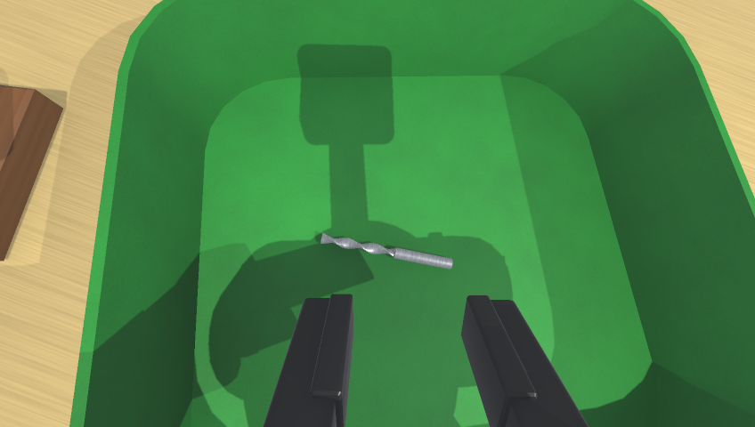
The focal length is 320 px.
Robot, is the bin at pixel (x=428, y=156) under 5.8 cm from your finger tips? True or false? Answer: false
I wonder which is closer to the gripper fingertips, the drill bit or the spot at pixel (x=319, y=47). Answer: the drill bit
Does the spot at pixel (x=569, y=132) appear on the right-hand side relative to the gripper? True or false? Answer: true
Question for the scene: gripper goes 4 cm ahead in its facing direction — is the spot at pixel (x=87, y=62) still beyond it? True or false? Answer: true
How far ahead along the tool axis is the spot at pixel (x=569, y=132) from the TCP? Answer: 9.4 cm
